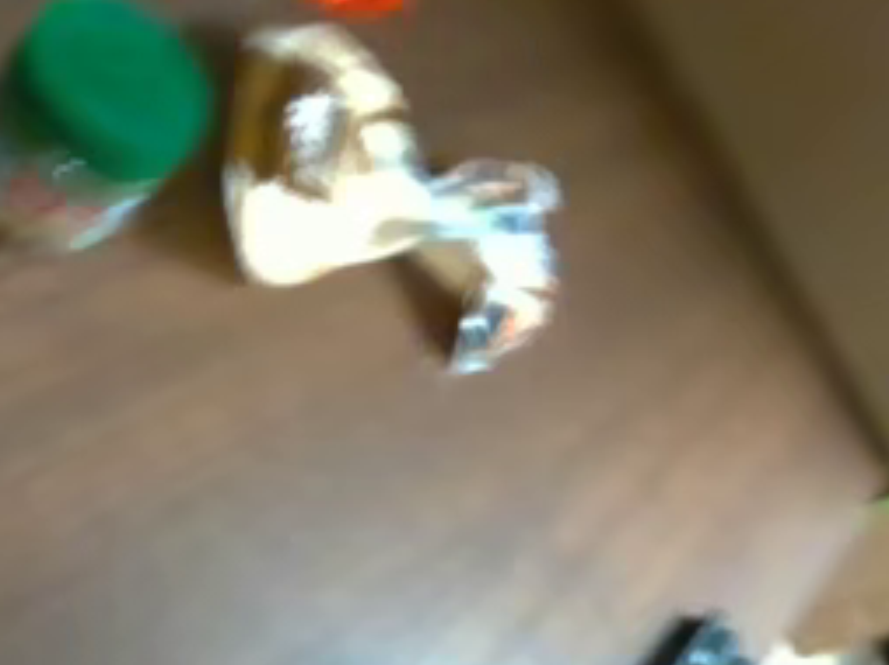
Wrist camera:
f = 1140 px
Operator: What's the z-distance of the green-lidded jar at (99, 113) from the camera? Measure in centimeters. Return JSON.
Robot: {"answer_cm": 39.2}
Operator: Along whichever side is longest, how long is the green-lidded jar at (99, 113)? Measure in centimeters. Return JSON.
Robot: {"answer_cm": 10.0}
